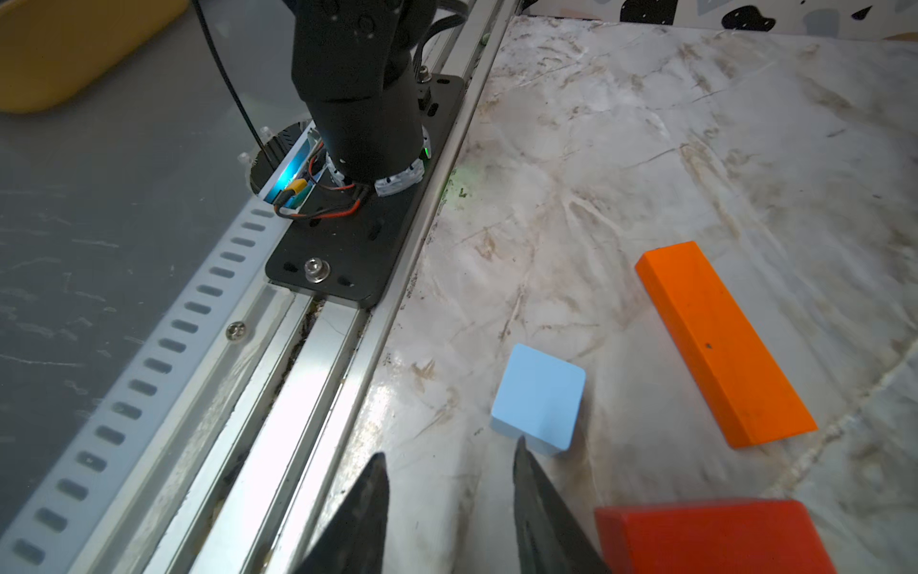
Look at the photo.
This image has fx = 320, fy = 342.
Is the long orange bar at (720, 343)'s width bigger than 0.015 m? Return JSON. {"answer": true}
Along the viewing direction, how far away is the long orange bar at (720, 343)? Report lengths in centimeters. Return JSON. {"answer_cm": 14.4}
